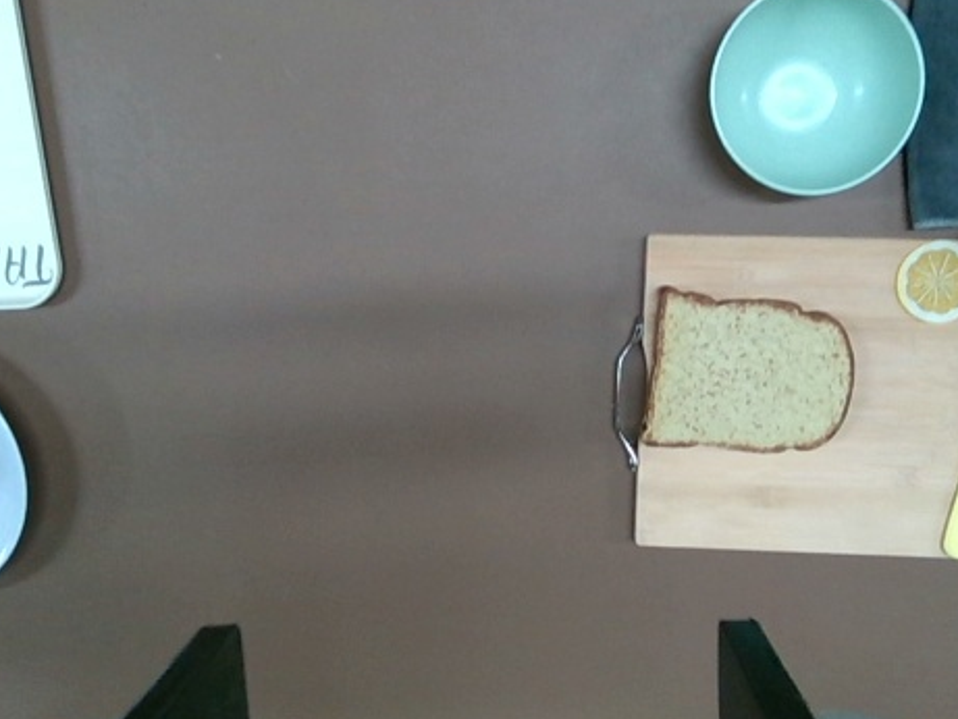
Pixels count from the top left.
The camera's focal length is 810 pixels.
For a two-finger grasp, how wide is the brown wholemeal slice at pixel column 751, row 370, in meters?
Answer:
0.143 m.
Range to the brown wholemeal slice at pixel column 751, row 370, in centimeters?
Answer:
58.5 cm.
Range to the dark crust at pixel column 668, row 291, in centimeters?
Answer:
57.3 cm.
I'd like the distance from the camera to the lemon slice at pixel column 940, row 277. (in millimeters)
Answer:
560 mm.
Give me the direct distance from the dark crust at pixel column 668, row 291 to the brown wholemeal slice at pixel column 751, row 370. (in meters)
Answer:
0.085 m.
